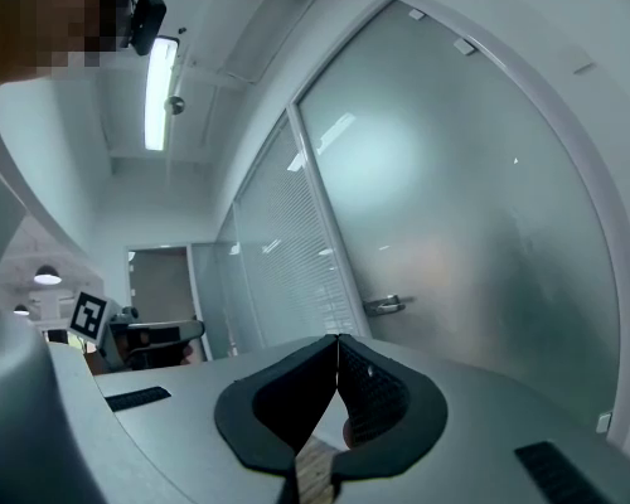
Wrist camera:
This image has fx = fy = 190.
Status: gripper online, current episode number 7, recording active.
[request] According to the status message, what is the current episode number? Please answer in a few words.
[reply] Episode number 7
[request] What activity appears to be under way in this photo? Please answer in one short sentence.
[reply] A gripper appears to be being moved about in an indoor space with glass partitions.
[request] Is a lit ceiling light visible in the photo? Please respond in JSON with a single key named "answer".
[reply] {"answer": "yes"}
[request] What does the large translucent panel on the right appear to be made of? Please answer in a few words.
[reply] Frosted glass
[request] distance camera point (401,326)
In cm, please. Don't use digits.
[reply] Sixty-three centimetres.
